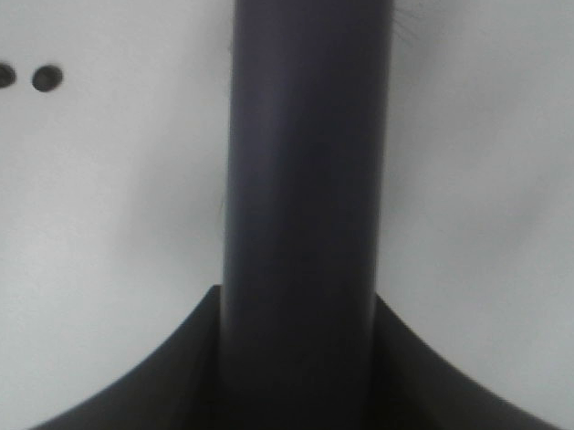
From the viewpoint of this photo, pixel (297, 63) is seventy-seven millimetres away.
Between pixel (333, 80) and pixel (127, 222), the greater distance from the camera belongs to pixel (127, 222).
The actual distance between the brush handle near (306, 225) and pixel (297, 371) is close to twenty-six millimetres.
